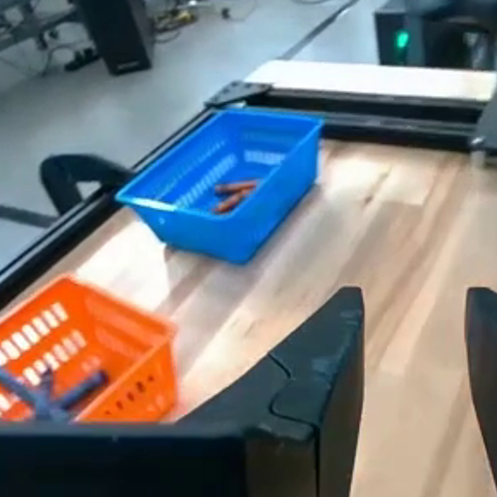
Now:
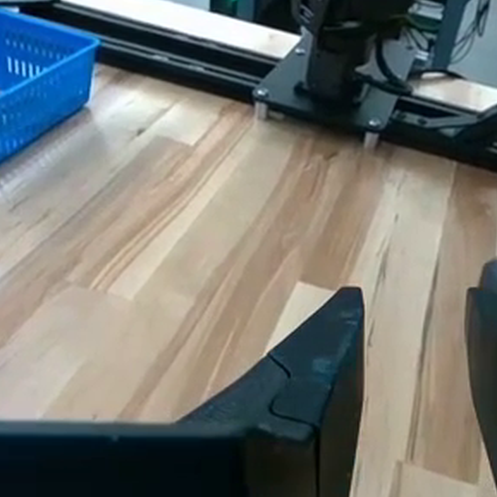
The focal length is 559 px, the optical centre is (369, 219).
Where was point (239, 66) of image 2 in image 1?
[448, 116]
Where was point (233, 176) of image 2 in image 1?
[467, 232]
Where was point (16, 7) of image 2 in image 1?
[242, 102]
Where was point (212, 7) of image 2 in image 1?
[382, 59]
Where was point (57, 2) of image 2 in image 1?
[271, 90]
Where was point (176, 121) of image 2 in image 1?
[398, 183]
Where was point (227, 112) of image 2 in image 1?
[445, 165]
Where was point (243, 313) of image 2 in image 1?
out of view
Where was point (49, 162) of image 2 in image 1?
[296, 243]
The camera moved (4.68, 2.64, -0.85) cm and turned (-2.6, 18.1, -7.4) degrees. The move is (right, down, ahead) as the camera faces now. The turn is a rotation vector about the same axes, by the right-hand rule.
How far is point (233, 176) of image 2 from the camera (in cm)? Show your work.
Same point in image 1: (467, 232)
Lens distortion: small
Corrected for the turn = (467, 232) rotated by (2.6, -18.1, 7.4) degrees = (289, 207)
Parallax in x = 289 - 233 = 56 px
Pixels from centre = 289 - 369 = -80 px
Depth = (focal length * move right - pixels from centre * move ahead) / parallax = (559 * 4.68 - (-80) * (-0.85)) / 56 = (2616.12 - 68) / 56 = 2548.12 / 56 = 45.5 cm
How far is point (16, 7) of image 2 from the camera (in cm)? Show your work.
Same point in image 1: (242, 102)
Lens distortion: too large to triangulate
Estimated depth: about 57.1 cm
